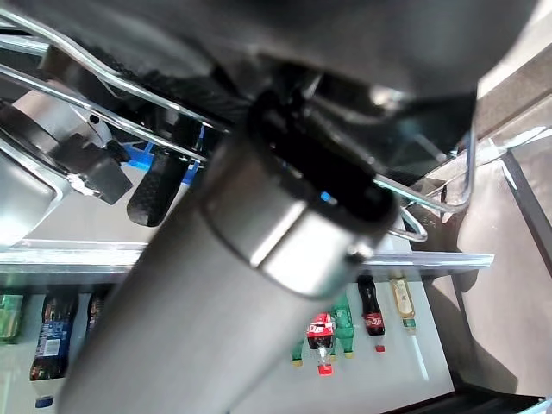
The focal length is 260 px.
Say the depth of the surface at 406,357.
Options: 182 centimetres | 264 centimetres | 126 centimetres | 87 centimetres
87 centimetres
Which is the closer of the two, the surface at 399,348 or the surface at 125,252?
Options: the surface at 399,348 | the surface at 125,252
the surface at 125,252
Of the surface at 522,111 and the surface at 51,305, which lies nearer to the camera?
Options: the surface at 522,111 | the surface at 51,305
the surface at 51,305
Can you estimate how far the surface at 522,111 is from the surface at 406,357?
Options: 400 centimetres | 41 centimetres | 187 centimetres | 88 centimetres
88 centimetres
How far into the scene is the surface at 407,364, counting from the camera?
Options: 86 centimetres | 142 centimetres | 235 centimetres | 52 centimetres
86 centimetres
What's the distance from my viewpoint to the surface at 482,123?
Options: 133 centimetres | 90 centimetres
90 centimetres
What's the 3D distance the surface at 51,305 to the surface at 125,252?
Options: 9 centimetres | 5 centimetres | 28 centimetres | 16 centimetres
28 centimetres
